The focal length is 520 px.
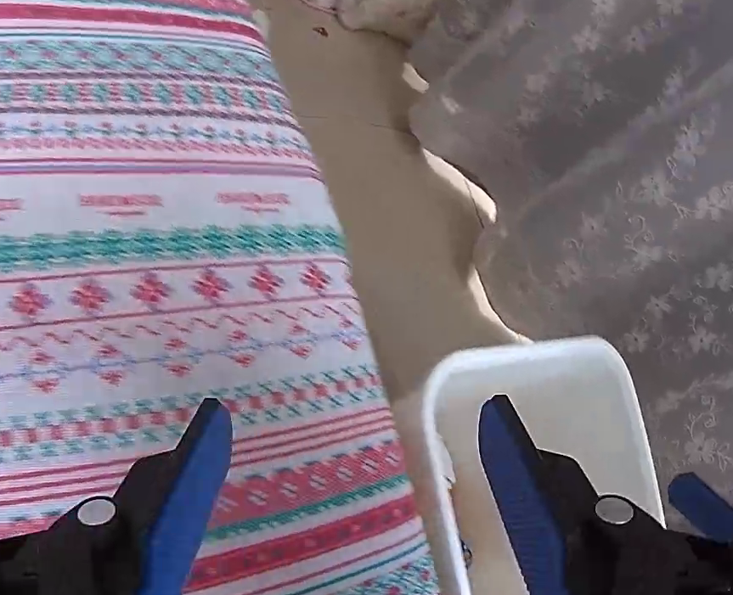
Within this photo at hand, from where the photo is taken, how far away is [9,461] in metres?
0.16

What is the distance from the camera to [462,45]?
2.310ft

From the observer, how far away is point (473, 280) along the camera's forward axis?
0.72 m

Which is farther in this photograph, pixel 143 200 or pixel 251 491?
pixel 143 200

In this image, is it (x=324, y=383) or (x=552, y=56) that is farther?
(x=552, y=56)

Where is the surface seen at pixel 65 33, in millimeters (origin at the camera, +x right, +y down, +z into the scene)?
(-172, -150, 235)

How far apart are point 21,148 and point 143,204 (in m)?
0.07

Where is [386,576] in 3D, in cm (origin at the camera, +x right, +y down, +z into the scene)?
(1.0, 13.3, 22.3)

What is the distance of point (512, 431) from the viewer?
10.0cm

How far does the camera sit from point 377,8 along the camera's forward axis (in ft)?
2.48

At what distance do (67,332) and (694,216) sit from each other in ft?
1.71

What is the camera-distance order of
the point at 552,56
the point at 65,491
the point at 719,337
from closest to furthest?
the point at 65,491, the point at 719,337, the point at 552,56

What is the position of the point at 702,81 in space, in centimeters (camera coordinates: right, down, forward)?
(35.7, -22.5, 43.4)

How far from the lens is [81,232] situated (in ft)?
0.69

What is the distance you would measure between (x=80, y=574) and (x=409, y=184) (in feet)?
2.32

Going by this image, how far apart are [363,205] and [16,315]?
20.61 inches

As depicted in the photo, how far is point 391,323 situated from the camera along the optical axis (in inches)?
24.57

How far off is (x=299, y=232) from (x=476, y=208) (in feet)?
1.85

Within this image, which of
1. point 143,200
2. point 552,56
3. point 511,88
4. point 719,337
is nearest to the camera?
point 143,200

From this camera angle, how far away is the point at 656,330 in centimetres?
55.7

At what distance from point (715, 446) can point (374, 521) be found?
381mm

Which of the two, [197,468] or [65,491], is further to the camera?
[65,491]

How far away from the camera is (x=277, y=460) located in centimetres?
22.0
